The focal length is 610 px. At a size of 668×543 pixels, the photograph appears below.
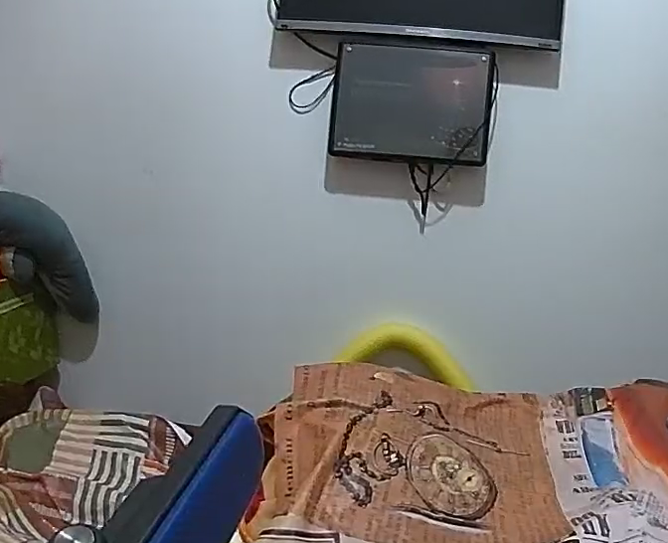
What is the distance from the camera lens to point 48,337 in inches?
66.71

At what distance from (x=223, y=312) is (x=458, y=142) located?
0.790 meters

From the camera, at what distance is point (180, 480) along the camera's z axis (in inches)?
4.18

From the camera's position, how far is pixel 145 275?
1715 millimetres

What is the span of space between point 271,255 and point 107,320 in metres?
0.567

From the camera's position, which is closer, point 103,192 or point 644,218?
point 644,218

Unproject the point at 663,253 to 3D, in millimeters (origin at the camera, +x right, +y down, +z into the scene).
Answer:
(892, -46, 1494)

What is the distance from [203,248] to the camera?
1.676 metres

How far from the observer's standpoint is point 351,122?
1488 mm

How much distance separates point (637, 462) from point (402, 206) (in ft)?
3.100

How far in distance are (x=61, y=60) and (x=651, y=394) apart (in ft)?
5.826

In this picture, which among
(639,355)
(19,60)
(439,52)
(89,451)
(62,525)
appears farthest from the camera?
(19,60)

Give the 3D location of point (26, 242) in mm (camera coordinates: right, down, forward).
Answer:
(-838, -64, 1490)

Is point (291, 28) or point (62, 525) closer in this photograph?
point (62, 525)

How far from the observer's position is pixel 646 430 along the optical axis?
2.783 feet

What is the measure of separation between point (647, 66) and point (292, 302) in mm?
1160

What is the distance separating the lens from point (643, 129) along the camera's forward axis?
144.5 cm

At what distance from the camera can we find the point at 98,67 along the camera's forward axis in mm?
1639

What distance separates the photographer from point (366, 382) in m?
0.898

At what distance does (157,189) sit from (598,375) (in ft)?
4.407

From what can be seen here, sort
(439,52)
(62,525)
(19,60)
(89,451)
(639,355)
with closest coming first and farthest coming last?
(62,525)
(89,451)
(439,52)
(639,355)
(19,60)

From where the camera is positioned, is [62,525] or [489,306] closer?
[62,525]

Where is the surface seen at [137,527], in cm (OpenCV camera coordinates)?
(-3.6, 4.3, 9.5)
